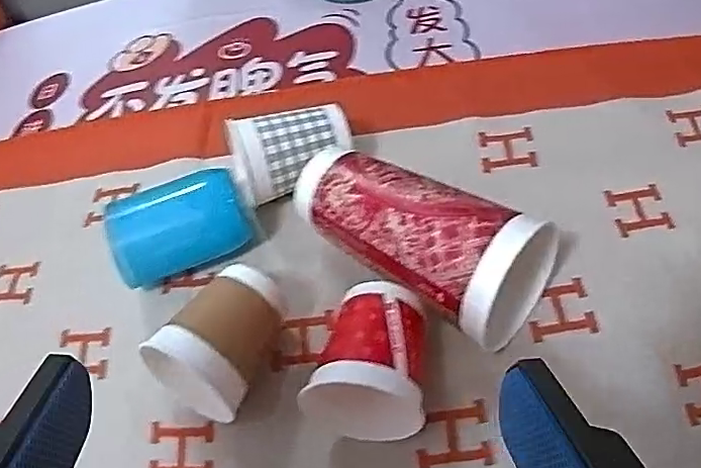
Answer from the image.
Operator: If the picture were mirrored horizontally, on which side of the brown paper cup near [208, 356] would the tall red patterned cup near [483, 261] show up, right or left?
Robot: left
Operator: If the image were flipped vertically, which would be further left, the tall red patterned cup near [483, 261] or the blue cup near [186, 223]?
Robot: the blue cup
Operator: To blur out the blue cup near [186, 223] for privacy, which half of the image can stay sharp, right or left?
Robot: right
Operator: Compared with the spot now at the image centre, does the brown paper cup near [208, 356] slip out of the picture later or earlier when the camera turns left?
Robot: later
